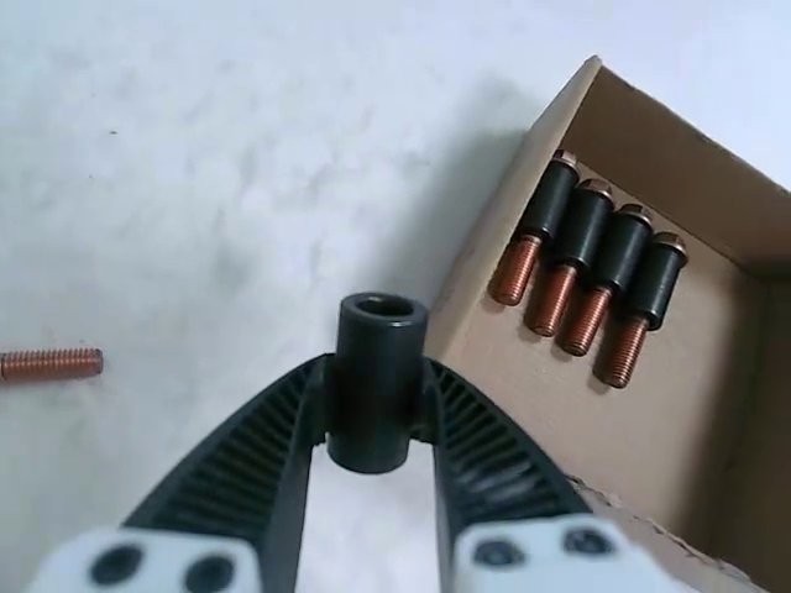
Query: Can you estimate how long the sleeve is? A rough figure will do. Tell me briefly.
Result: Taking its longest dimension, the sleeve measures about 4 centimeters.
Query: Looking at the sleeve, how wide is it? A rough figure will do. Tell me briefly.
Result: The width of the sleeve is 2 centimeters.
